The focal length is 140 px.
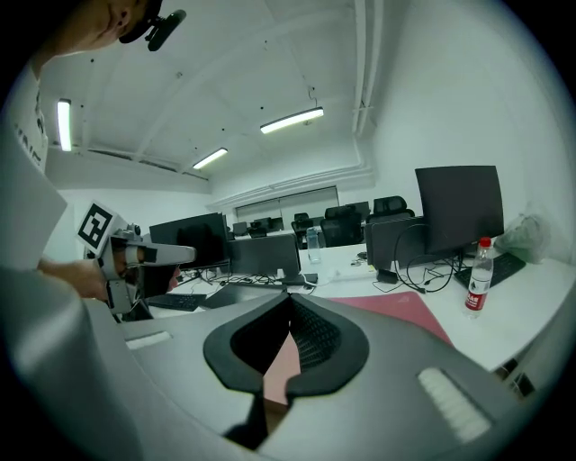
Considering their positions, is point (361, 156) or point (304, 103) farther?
point (361, 156)

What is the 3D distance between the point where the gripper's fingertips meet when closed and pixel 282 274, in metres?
0.701

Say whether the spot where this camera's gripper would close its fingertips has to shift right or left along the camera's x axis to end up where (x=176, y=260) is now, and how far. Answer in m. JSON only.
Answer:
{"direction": "left", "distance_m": 0.154}

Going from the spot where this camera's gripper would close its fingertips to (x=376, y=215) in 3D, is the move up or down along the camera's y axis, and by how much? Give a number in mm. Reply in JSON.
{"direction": "up", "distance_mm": 163}

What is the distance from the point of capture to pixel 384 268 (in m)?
0.578

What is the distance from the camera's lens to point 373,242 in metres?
0.587

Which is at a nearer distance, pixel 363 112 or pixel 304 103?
pixel 363 112

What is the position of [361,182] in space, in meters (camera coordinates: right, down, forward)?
(1.928, -1.193, 3.285)

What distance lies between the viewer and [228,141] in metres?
3.071

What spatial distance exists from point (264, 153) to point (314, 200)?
2047 mm

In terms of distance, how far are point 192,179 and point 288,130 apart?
357.4 cm

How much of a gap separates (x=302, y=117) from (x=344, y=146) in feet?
5.319

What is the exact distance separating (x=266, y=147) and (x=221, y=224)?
3652mm

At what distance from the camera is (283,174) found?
3.706 meters

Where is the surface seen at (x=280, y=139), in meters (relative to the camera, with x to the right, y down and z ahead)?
(-0.251, -2.409, 3.330)

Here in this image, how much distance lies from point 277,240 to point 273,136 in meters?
3.500

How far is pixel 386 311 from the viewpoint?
0.340 m

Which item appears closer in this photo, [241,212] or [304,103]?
[304,103]

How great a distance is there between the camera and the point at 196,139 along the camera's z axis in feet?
8.704

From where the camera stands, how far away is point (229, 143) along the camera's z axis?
10.344 ft

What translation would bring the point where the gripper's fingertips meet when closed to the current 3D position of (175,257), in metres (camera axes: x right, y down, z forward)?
(-0.155, -0.009, 0.049)

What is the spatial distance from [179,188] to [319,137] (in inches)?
175.65

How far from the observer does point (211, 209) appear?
470.4 cm

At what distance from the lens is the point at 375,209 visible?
3.937 ft

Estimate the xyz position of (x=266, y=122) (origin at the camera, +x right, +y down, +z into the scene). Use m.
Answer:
(-0.522, -2.418, 2.639)

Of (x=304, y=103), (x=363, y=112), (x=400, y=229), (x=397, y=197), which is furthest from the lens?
(x=304, y=103)

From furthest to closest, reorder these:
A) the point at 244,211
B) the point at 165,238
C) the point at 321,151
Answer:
the point at 244,211 → the point at 321,151 → the point at 165,238
